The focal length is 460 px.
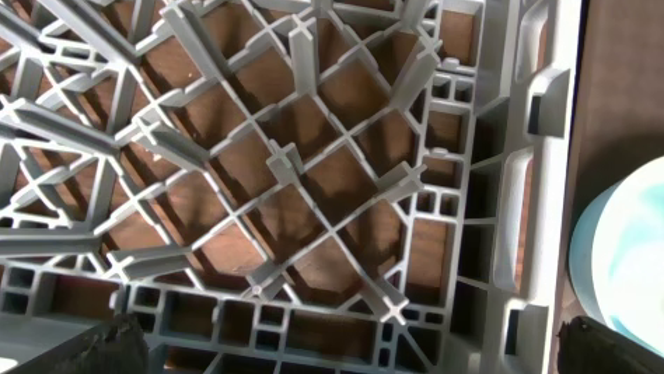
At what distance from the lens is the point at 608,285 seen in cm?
25.8

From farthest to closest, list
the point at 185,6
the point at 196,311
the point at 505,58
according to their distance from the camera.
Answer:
1. the point at 196,311
2. the point at 505,58
3. the point at 185,6

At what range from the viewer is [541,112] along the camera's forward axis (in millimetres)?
196

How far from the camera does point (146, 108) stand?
0.822 feet

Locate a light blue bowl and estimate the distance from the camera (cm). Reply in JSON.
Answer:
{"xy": [661, 231], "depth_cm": 26.4}

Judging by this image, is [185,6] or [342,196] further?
[342,196]

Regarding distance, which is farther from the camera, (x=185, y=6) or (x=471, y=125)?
(x=471, y=125)

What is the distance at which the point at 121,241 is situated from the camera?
0.26 m

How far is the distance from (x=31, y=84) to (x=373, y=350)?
0.25 m

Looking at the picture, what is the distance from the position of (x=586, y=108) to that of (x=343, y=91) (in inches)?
5.95

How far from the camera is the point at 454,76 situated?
0.865 ft

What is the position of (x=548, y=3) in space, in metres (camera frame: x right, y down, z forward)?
(0.097, -0.082, 0.198)

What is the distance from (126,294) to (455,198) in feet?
0.62

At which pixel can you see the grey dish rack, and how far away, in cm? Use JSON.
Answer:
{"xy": [315, 195], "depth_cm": 26.6}

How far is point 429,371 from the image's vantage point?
246mm

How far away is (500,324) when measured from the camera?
0.19 meters

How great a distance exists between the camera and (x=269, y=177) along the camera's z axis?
26.7 cm

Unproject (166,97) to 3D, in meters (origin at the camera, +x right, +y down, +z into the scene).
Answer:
(-0.092, -0.050, 0.254)

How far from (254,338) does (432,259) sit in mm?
109
